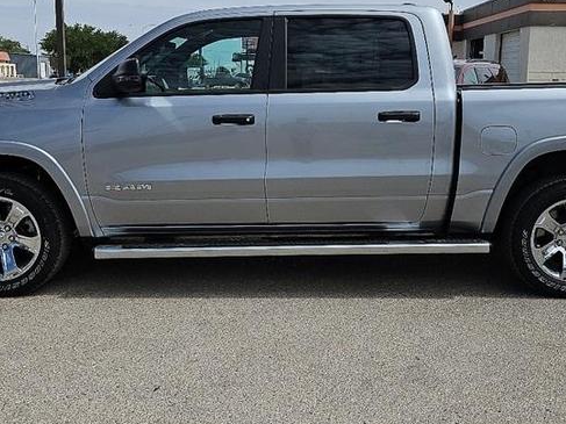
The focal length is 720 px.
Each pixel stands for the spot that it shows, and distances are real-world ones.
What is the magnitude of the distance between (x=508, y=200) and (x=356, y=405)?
2.12 meters

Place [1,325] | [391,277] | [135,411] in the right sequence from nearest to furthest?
[135,411], [1,325], [391,277]

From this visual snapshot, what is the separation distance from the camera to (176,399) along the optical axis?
3480 millimetres

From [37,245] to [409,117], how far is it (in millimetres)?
2605

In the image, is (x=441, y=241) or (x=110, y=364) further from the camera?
(x=441, y=241)

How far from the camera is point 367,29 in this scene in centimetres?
478

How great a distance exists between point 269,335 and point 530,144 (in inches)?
82.4

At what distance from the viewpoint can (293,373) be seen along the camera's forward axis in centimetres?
373

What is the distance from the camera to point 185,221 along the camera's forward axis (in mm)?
4874

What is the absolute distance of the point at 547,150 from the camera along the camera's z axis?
15.1ft

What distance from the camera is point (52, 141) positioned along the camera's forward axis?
15.5 ft

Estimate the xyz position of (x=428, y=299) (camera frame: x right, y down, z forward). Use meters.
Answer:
(0.98, 0.59, 4.83)

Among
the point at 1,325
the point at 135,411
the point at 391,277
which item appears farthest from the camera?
the point at 391,277

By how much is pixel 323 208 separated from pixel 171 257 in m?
1.06

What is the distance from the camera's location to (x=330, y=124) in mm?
4656

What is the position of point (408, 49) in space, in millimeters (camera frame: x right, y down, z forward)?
(842, -1092, 4735)

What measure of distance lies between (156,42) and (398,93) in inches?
64.5

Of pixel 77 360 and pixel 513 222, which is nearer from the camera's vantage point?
pixel 77 360

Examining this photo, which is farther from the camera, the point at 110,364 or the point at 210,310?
the point at 210,310

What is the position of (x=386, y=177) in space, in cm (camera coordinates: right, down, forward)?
(68, -23, 470)

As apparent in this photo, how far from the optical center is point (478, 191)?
470 centimetres

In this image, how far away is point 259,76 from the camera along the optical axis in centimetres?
476

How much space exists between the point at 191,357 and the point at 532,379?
1791 millimetres
